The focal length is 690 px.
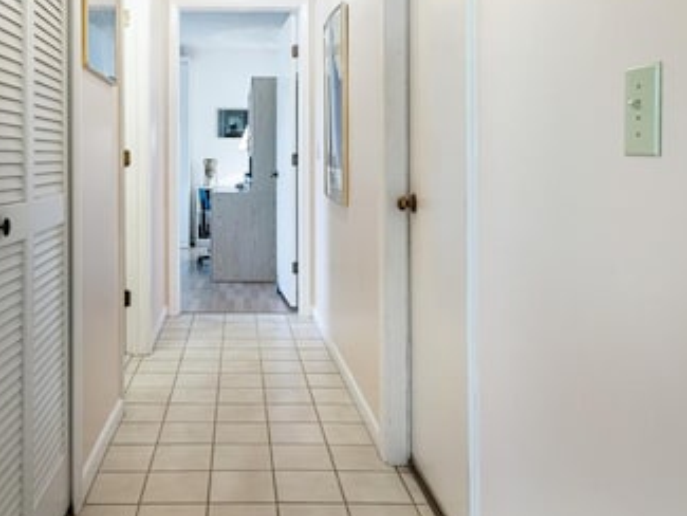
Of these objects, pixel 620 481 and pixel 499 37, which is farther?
pixel 499 37

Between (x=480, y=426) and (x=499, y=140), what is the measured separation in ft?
1.99

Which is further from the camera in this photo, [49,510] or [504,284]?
[49,510]

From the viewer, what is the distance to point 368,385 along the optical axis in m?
2.78

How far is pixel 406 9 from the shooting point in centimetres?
233

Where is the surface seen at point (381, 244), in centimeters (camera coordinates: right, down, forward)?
(12, -5, 244)

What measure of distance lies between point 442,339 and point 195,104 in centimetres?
676

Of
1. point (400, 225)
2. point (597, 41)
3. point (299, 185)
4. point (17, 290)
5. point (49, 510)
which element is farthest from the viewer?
point (299, 185)

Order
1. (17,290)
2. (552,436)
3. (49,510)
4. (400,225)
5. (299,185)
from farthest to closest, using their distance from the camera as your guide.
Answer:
1. (299,185)
2. (400,225)
3. (49,510)
4. (17,290)
5. (552,436)

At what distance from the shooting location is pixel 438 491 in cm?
220

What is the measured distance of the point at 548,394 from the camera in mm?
1245

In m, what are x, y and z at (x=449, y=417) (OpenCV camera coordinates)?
(0.29, 0.44, 2.08)

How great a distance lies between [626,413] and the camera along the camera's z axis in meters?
1.02

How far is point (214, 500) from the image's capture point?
217 centimetres

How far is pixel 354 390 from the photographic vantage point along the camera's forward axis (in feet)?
10.1

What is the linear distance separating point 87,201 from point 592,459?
1.56m

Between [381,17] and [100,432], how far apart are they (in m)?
1.74

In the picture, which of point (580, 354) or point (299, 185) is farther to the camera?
point (299, 185)

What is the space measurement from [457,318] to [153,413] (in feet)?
4.84

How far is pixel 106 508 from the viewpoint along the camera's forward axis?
208cm

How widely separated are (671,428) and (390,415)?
1.60 meters

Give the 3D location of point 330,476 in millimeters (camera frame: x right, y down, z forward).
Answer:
(-54, 714, 2389)

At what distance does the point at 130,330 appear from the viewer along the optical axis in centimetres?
362
